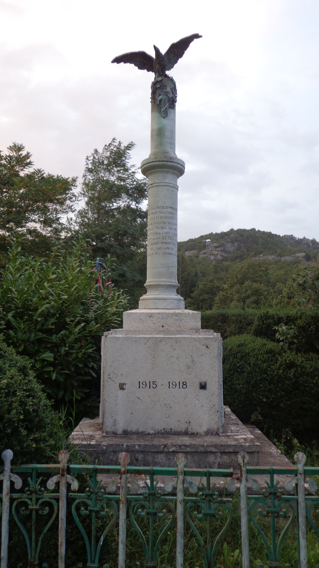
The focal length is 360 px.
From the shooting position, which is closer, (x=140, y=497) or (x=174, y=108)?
(x=140, y=497)

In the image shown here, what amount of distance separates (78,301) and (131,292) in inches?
639

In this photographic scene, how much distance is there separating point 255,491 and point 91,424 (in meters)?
2.05

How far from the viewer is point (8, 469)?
1.78 m

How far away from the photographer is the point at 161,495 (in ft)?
5.98

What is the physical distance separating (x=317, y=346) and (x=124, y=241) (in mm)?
16883

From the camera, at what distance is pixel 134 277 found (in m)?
20.8

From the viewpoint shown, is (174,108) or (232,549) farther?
(174,108)

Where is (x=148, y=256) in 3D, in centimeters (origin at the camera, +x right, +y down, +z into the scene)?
(-14, -35, 464)

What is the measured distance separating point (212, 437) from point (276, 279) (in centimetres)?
3734

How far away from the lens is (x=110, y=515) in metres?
2.36

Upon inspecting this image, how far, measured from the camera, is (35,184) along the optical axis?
49.3 feet

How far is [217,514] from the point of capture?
8.18 ft

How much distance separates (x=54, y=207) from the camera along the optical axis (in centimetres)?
1606

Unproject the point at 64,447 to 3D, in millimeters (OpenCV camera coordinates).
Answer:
(-625, 1074, 2387)

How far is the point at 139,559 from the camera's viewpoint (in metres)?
2.17

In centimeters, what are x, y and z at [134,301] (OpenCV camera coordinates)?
(-137, 94, 1961)

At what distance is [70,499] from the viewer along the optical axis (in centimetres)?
193

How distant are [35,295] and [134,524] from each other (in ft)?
10.4

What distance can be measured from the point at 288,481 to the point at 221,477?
4.23 feet

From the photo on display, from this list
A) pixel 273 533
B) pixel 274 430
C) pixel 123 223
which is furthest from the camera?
pixel 123 223

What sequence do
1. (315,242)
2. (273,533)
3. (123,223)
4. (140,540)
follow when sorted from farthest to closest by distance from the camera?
(315,242) → (123,223) → (140,540) → (273,533)
